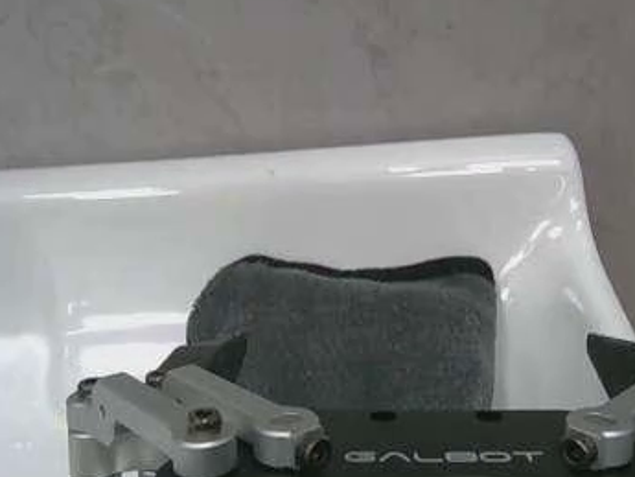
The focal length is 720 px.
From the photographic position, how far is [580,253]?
0.269 metres

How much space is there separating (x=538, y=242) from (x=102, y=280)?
0.576ft

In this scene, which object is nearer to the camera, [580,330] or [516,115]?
[580,330]

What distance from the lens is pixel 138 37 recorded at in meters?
0.279

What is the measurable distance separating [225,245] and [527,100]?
140mm

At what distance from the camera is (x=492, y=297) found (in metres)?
0.269

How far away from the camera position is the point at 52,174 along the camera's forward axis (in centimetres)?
30.4

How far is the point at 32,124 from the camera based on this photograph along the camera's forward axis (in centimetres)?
30.0

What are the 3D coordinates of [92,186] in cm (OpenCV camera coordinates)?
(-9.0, -2.1, 29.9)

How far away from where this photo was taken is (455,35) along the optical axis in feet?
0.916

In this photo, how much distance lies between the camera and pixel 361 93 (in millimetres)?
294

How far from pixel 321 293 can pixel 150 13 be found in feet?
0.407

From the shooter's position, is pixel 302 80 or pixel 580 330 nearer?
pixel 580 330

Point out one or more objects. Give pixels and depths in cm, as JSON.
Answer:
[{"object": "dark grey folded towel", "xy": [357, 328], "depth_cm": 24.6}]

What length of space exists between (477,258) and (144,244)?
0.438 ft

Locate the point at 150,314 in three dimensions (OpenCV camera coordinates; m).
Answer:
(-0.066, 0.030, 0.299)

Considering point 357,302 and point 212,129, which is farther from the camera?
point 212,129

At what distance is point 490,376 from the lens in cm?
24.2
